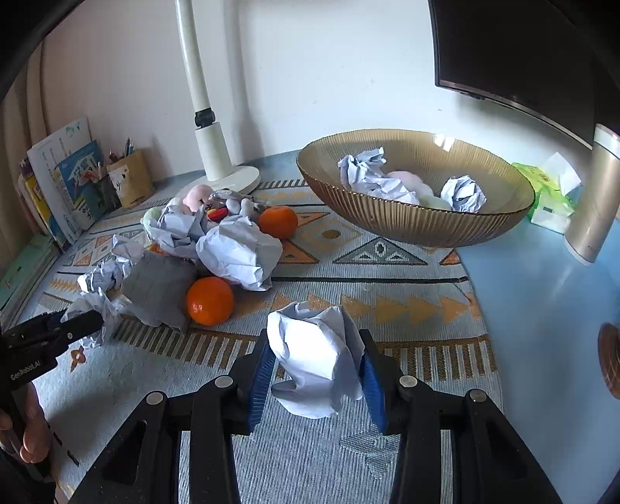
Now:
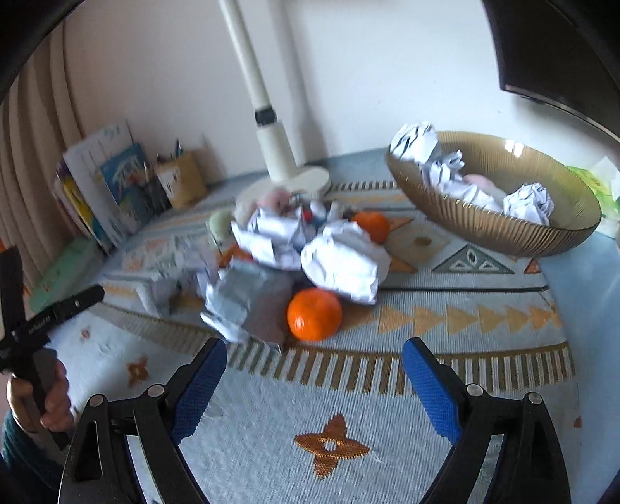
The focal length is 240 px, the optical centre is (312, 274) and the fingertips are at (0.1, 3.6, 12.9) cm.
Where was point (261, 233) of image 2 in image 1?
[167, 228]
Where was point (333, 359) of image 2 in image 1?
[225, 342]
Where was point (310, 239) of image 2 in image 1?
[206, 232]
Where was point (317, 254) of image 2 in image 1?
[208, 245]
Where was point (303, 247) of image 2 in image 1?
[198, 239]
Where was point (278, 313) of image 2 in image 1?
[180, 300]
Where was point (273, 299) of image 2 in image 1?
[173, 287]
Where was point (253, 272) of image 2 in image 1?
[158, 262]
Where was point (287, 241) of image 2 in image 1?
[186, 234]
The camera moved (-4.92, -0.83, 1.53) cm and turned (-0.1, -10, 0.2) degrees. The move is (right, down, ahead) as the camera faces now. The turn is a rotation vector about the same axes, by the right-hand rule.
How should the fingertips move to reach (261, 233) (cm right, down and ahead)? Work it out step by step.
Match in image 1: (167, 228)
Lens distortion: too large to triangulate
Estimated depth ≈ 16.2 cm
Right of the camera ≈ -3.6 cm
Down from the camera ≈ -2.8 cm
From the fingertips = (right, down, depth) − fingertips = (-3.6, -2.8, 16.2) − (0.1, 3.6, 12.9) = (-3.7, -6.4, 3.3) cm
Between the fingers? no
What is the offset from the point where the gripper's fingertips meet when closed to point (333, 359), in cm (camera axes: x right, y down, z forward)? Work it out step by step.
Match in image 1: (225, 342)
Lens distortion: too large to triangulate
Estimated depth ≈ 15.7 cm
Right of the camera ≈ 1.4 cm
Down from the camera ≈ 5.8 cm
From the fingertips = (right, down, depth) − fingertips = (1.4, 5.8, 15.7) − (0.1, 3.6, 12.9) = (1.3, 2.2, 2.8) cm
Between the fingers? no
